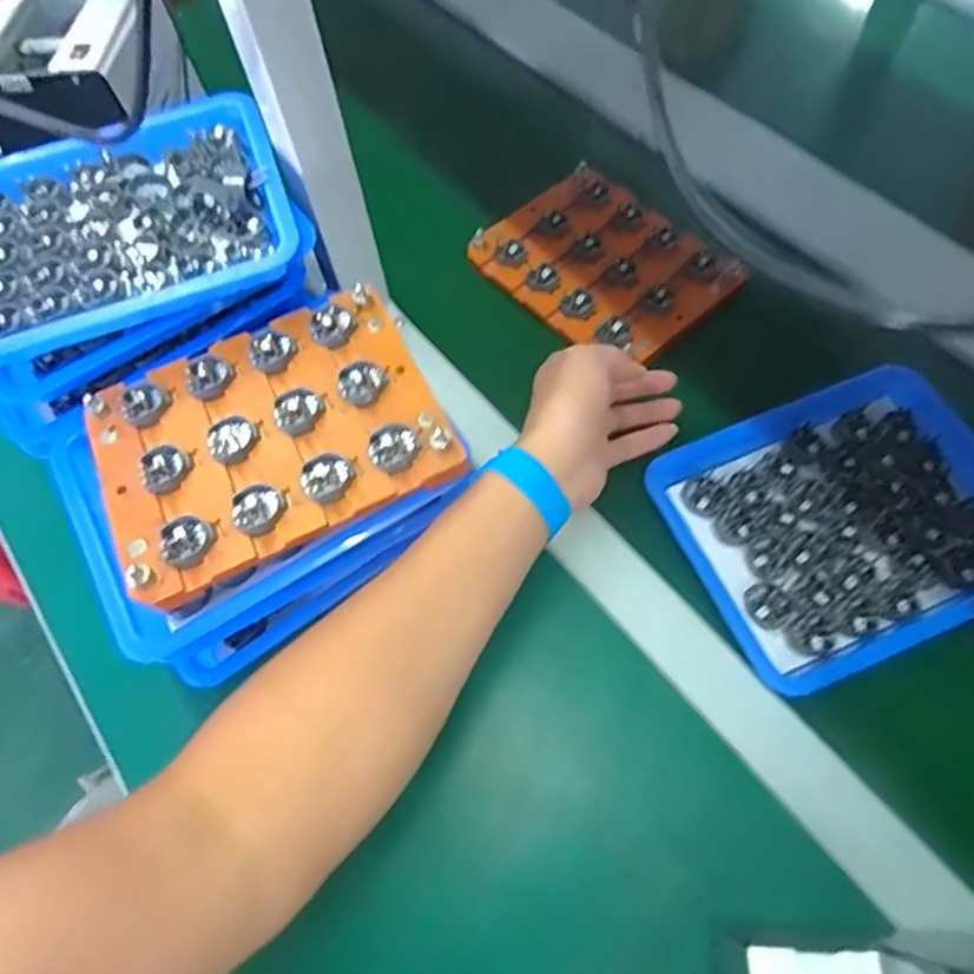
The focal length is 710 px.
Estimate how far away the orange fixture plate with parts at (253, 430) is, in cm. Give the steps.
Endpoints: (106, 520), (418, 371)
Real size ≈ 19.6 cm
Apparent size = sqrt((418 - 106)^2 + (520 - 371)^2) = 346 px
Depth = focal length * real size / apparent size = 710 * 19.6 / 346 = 40.2 cm
